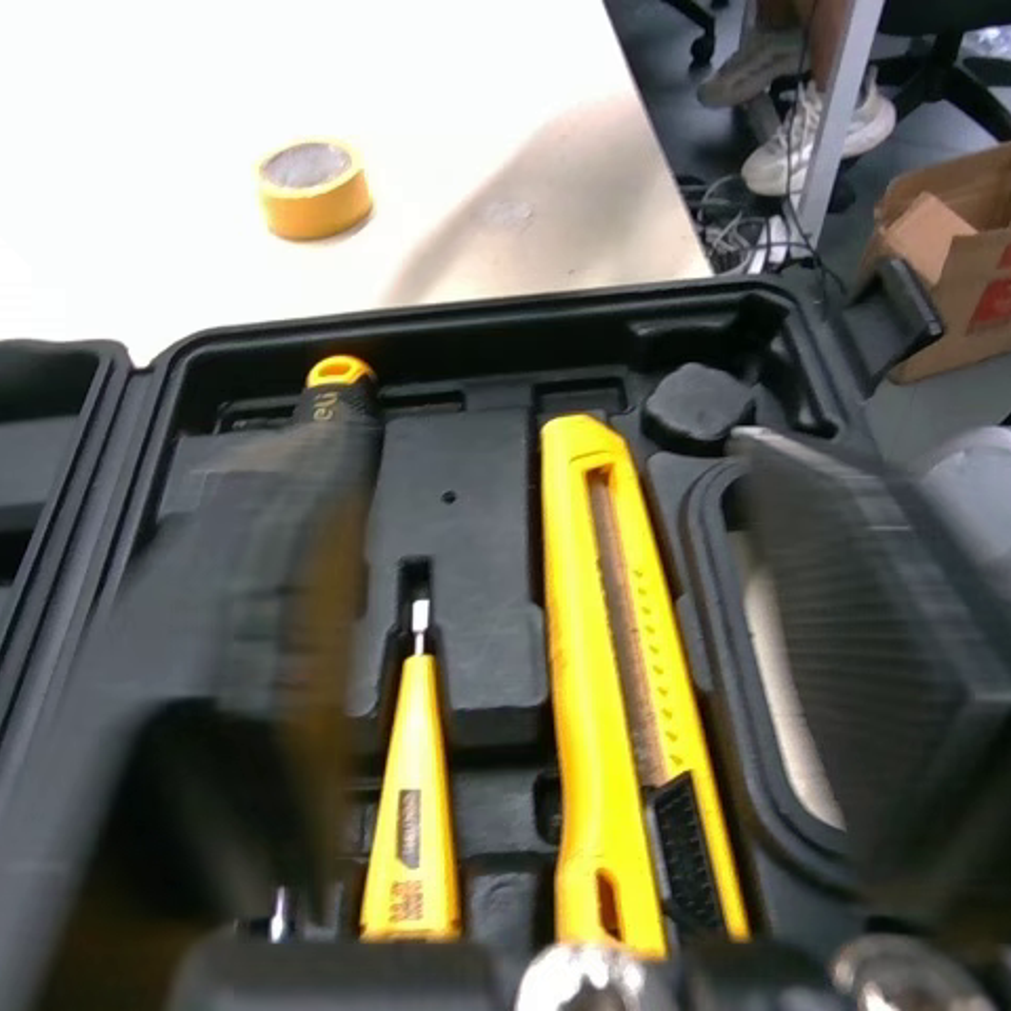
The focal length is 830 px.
> Check whether the width of the tape roll at 314,184 is under 3 centimeters.
(a) No
(b) Yes
(a)
